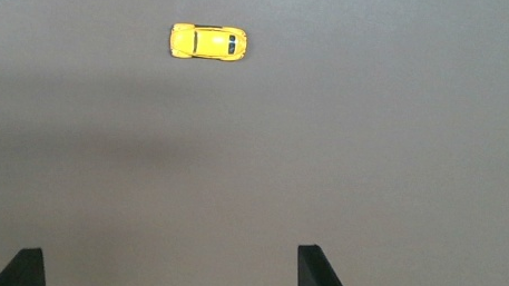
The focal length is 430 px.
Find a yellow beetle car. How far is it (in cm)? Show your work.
Location: (224, 43)
Opposite edges: (169, 39), (246, 45)
Size in pixels = √((246 - 169)² + (45 - 39)²) = 77 px
Real size ≈ 10.3 cm
Depth = focal length · real size / size in pixels = 430 · 10.3 / 77 = 57.5 cm
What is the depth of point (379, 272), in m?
0.642
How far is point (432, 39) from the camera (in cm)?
58.7
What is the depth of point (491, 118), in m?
0.597
